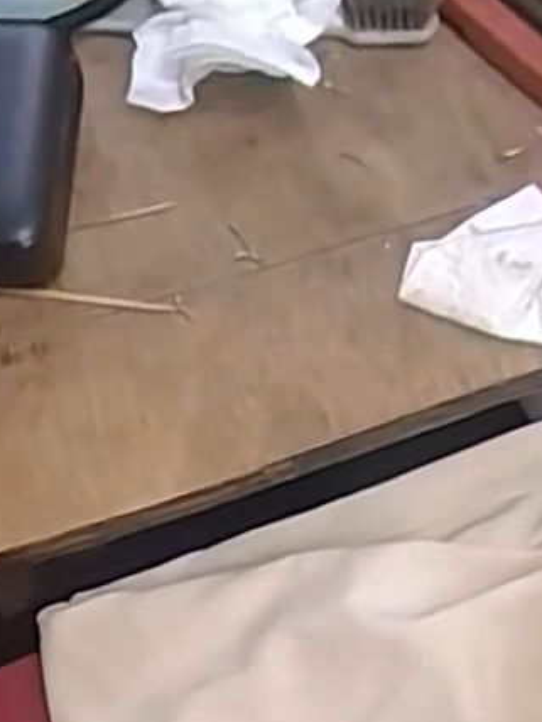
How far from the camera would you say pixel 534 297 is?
0.297 metres

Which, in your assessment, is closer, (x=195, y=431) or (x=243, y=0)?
(x=195, y=431)

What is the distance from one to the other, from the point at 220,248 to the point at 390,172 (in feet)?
0.174

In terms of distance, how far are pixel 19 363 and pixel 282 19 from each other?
120 mm

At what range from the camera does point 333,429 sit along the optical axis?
0.289m

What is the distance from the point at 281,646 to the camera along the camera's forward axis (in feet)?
0.931

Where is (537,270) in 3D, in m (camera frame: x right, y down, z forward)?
(0.070, -0.024, 0.299)

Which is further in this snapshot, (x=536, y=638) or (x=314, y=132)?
(x=314, y=132)

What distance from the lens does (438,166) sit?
12.67 inches

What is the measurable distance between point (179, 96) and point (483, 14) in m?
0.089

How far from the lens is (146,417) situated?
294 mm

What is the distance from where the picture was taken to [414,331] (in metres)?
0.302

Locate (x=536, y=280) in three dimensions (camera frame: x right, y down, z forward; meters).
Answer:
(0.070, -0.021, 0.298)

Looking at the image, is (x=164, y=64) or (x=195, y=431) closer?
(x=195, y=431)

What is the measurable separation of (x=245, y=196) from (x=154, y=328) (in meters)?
0.047

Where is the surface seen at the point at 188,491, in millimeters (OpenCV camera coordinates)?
(-21, 33, 285)

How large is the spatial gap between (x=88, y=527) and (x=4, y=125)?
0.106m

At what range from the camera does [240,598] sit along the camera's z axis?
29.7cm

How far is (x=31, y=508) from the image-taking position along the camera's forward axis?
0.282 meters

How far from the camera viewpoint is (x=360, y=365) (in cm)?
29.9
